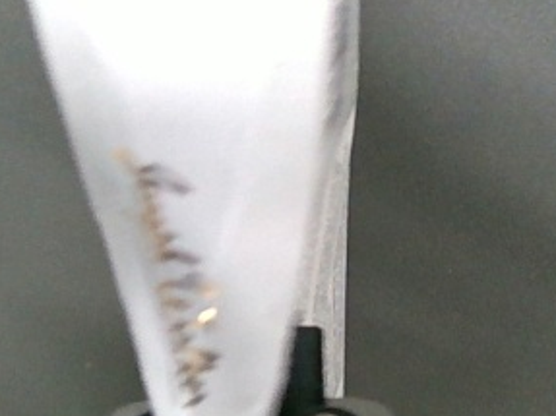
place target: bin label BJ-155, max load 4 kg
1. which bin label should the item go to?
BJ-155
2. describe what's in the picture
A blurry close-up of a white item with gold and dark markings running down it, in front of a plain grey surface, with dark gripper parts at the bottom edge.
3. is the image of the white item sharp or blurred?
blurred
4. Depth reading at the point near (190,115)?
~11.0 cm
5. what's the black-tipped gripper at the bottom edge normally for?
grasping and holding objects
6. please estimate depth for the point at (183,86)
~11.0 cm
